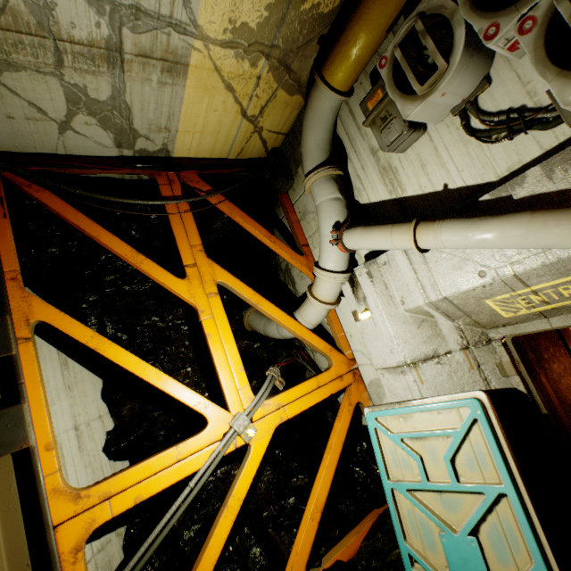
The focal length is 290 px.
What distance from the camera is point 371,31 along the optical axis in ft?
10.7

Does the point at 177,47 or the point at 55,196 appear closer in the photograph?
the point at 177,47

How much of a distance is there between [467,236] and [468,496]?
9.66 ft

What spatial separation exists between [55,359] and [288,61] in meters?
5.80

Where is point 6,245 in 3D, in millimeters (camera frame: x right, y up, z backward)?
(-3540, 504, -3625)

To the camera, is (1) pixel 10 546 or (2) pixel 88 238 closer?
(1) pixel 10 546

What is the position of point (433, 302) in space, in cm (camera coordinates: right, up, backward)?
(189, -22, -366)

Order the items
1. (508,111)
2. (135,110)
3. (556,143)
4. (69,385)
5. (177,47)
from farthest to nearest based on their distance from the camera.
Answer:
(69,385) → (135,110) → (177,47) → (508,111) → (556,143)

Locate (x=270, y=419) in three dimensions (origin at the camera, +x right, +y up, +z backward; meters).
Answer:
(-0.23, -2.06, -4.39)

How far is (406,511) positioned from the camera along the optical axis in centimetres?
365

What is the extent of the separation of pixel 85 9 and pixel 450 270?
15.6ft

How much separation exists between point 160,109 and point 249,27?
165 centimetres

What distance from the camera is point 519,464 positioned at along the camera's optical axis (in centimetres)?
350

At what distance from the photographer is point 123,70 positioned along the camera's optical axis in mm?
3516

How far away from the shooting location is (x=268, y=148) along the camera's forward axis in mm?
5883

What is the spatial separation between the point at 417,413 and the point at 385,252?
7.55 feet

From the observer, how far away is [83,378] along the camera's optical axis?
4805 mm

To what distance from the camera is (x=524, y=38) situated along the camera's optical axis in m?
2.21

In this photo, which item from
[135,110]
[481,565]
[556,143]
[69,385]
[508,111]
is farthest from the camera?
[69,385]

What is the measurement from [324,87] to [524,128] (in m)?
2.37

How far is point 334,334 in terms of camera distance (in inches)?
220

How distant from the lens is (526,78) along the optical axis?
8.84 ft

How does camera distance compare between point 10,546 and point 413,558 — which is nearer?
point 10,546
